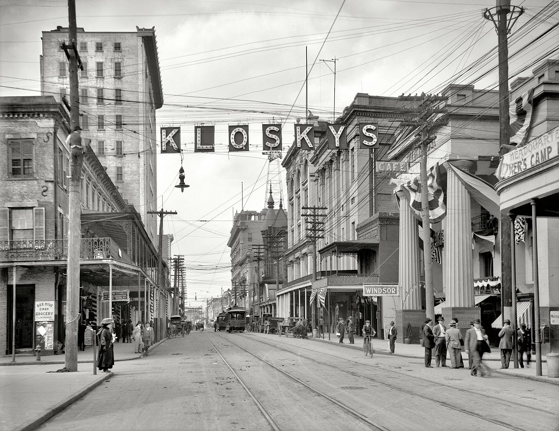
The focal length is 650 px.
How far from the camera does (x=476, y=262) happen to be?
1419 inches

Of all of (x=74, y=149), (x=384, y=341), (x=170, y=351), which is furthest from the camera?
(x=384, y=341)

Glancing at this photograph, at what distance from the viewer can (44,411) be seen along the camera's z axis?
11883mm

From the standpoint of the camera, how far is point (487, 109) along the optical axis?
3884 centimetres

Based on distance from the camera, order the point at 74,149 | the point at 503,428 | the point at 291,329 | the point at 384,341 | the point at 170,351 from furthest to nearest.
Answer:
the point at 291,329 → the point at 384,341 → the point at 170,351 → the point at 74,149 → the point at 503,428

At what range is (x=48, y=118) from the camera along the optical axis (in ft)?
99.5

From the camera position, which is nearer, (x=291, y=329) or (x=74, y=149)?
(x=74, y=149)

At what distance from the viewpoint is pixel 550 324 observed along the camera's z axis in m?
25.3

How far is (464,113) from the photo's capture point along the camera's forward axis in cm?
3988

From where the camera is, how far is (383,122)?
61344 millimetres

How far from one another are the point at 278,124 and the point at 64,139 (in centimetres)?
1601

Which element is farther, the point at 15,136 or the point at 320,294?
the point at 320,294

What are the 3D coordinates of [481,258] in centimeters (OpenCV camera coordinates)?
(1099, 236, 3566)

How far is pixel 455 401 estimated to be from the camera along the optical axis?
43.4 feet

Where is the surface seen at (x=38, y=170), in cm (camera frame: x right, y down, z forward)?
(-1109, -207, 3006)

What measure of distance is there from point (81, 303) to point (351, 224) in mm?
31955

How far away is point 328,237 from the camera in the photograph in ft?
242

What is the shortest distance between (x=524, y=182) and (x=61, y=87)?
2469 inches

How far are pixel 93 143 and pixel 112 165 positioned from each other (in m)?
3.35

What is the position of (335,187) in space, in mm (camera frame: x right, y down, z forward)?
(5826, -2898, 68500)

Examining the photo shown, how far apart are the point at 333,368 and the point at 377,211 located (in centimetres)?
3724

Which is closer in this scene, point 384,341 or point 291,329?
point 384,341

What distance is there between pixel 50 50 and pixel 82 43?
12.1ft
